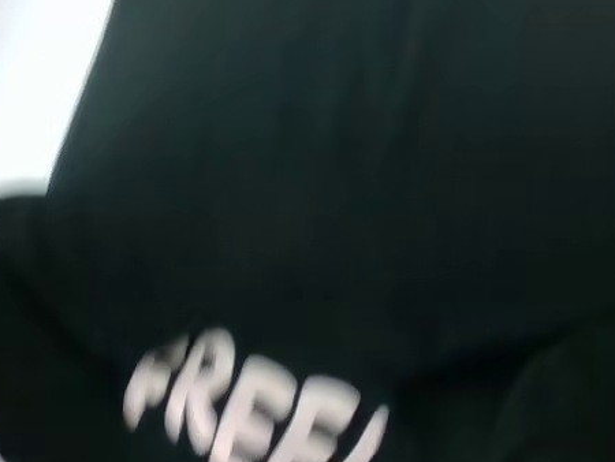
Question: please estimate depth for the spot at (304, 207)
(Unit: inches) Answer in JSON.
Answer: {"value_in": 17.3}

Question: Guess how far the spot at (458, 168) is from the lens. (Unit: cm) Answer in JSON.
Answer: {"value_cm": 38.0}

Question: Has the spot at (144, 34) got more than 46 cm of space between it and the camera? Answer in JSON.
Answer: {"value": true}

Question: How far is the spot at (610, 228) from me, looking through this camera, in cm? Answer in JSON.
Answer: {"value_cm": 32.6}

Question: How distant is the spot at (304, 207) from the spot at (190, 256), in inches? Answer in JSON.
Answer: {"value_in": 3.4}

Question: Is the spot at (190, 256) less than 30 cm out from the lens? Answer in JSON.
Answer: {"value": false}

